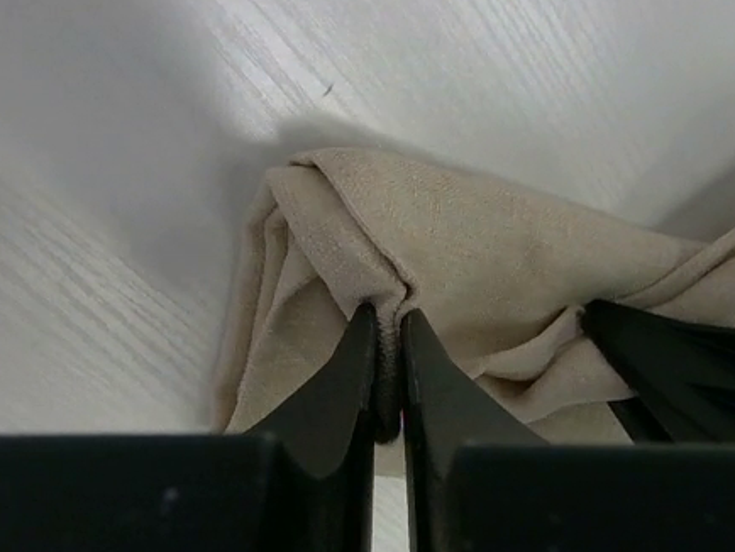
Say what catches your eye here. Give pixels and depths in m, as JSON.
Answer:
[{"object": "napkin", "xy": [453, 242], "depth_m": 0.166}]

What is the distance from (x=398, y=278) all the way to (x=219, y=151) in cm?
5.1

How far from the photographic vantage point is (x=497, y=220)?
0.560 ft

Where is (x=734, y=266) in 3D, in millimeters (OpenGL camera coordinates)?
(107, 3, -188)

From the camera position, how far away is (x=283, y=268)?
0.530 ft

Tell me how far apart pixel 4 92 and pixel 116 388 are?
0.249ft

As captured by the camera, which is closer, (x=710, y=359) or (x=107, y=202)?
(x=107, y=202)

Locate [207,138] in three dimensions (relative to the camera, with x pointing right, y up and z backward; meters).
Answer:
(-0.037, 0.032, -0.153)

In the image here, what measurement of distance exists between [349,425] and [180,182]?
0.09 m

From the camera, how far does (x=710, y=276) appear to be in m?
0.19

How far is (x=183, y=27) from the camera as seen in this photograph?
142 millimetres

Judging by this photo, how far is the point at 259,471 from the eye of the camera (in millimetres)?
36

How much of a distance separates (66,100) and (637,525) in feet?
0.46

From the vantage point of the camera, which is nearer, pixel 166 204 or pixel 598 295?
pixel 166 204

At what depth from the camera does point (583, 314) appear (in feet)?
0.64

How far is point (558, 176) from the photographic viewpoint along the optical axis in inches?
7.39

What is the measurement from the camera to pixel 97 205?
0.15m

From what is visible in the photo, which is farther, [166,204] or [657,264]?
[657,264]
